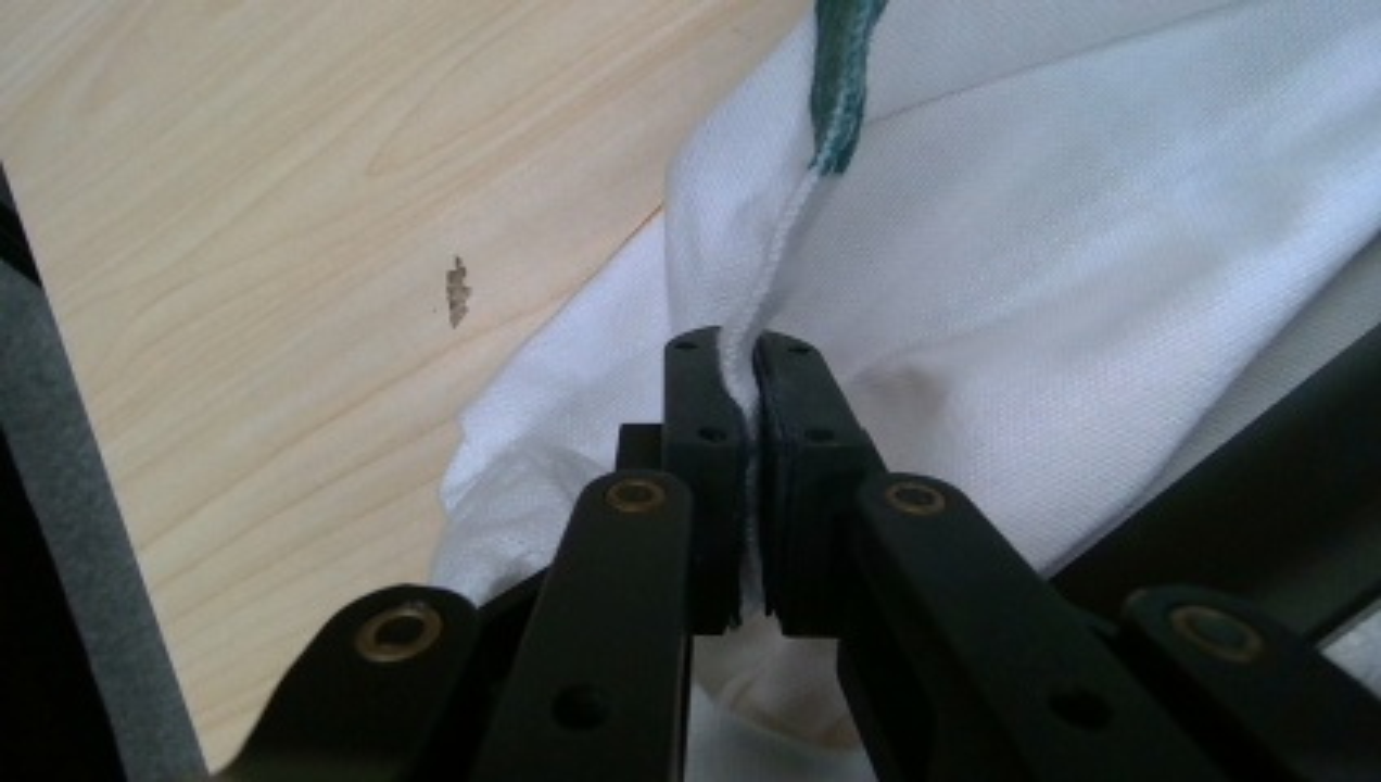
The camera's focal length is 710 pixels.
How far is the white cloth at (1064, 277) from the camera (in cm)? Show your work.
Actual size: about 12.6 cm
Edges: (569, 306), (1346, 261)
Size in pixels = sqrt((1346 - 569)^2 + (306 - 261)^2) = 778 px
Depth = focal length * actual size / size in pixels = 710 * 12.6 / 778 = 11.5 cm
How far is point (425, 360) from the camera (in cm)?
16.4
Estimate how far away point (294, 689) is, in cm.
5.3
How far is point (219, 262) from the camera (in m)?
0.181
